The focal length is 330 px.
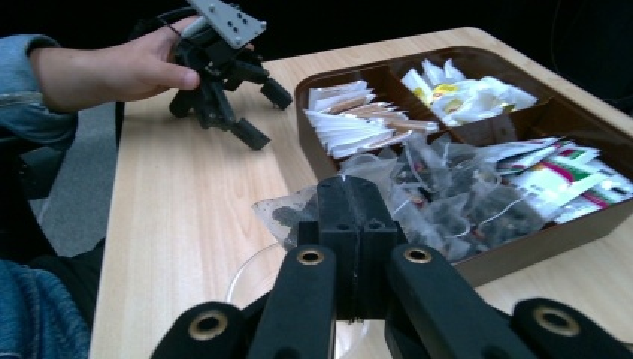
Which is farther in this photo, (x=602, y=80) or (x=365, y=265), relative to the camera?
(x=602, y=80)

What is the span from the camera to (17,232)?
1.329 ft

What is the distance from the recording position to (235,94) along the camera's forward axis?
1.498 ft

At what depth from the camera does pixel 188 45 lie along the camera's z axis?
0.328 metres

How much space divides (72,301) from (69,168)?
125.8 cm

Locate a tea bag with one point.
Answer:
(288, 214)

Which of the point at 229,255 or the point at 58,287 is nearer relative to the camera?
the point at 229,255

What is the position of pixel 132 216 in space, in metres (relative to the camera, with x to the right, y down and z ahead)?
(-0.178, 0.036, 0.313)

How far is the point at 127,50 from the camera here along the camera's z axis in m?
0.323

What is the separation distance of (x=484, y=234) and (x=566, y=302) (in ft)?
0.278

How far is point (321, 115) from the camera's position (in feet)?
1.063

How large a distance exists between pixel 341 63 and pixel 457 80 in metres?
0.185

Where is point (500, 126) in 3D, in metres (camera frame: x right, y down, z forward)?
(0.190, -0.054, 0.332)

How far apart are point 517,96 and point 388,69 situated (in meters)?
0.144

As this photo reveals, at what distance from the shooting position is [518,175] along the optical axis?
0.286m

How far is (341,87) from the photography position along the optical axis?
364 mm

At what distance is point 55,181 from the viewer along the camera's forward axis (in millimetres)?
1255

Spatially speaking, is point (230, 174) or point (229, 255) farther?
point (230, 174)
